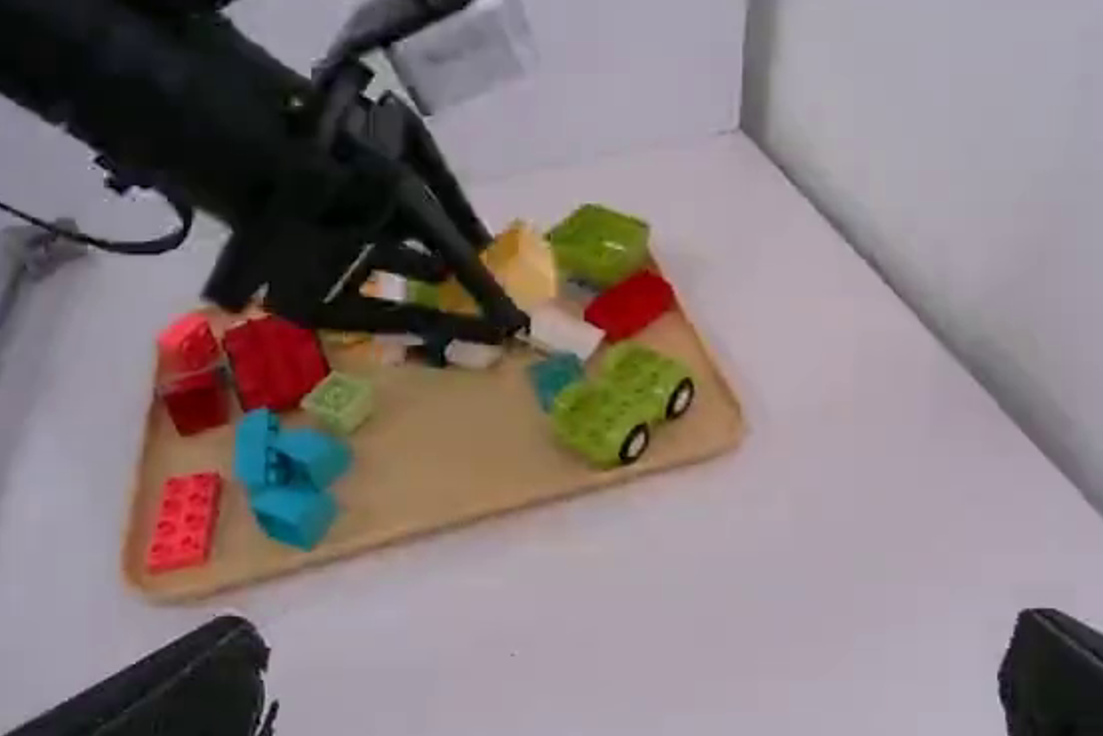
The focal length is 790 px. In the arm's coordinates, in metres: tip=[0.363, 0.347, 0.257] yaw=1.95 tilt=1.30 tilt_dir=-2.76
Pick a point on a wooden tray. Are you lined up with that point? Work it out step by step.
Wooden tray: pixel (453, 503)
Where the gripper would land, going straight down: below the image
Error right in the image ≈ -0.119 m
Error up in the image ≈ 0.256 m
Image right, in the arm's axes = (cos(yaw), sin(yaw)) = (cos(1.95), sin(1.95)) = (-0.370, 0.929)
Image up, in the arm's axes = (-sin(yaw), cos(yaw)) = (-0.929, -0.370)
Move = error right × image right + error up × image up = -0.119 × (-0.370, 0.929) + 0.256 × (-0.929, -0.370) = (-0.194, -0.205) m
New position = tip + move = (0.363, 0.347) + (-0.194, -0.205) = (0.169, 0.142) m
Length of the move = √((-0.194)² + (-0.205)²) = 0.282 m
Lined up (within 0.02 m)? 0.282 ≥ 0.02, so no
